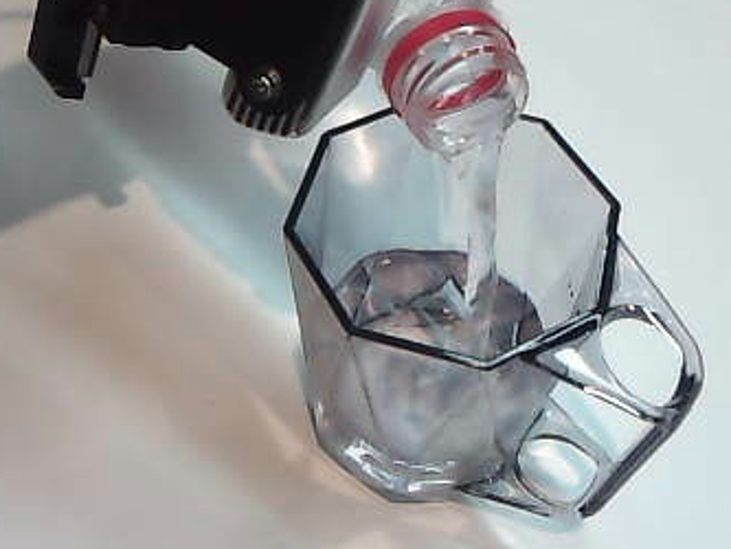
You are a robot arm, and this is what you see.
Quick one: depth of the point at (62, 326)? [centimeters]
About 32.8 cm.
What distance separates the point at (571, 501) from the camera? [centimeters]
About 29.8 cm.
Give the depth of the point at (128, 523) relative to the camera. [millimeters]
About 293 mm.
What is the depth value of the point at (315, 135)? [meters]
About 0.375 m.
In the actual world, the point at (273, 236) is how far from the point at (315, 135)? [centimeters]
About 4.8 cm.
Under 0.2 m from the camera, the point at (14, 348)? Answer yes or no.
No.
